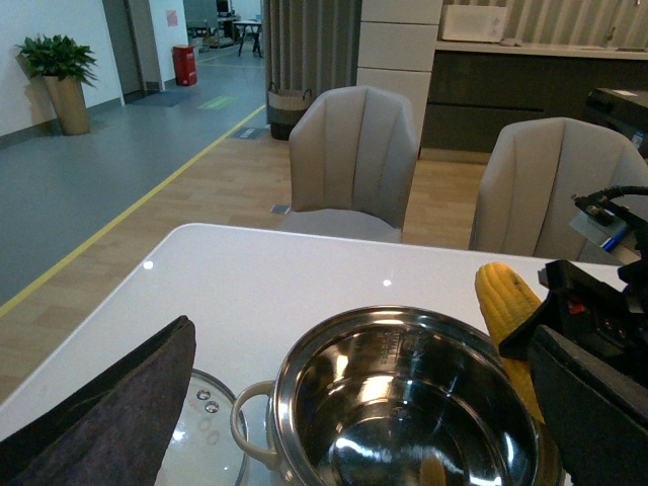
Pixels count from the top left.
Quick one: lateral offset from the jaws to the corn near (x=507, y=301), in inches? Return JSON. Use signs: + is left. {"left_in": -5.0}
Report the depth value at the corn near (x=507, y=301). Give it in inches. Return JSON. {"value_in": 11.7}
